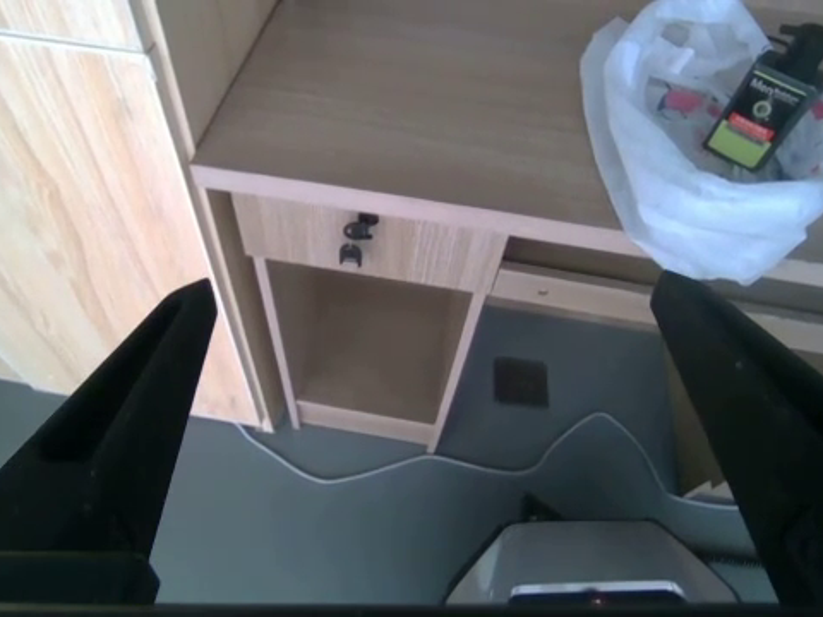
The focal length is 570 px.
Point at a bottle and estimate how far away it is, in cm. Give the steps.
Location: (780, 88)
Endpoints: (748, 74), (803, 114)
Span in the image = √((803 - 748)² + (114 - 74)²) = 68 px
Real span ≈ 6.0 cm
Depth = focal length · real span / span in the image = 570 · 6.0 / 68 = 50.3 cm
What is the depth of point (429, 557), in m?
0.957
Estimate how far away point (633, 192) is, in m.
0.478
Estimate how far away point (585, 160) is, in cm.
54.7
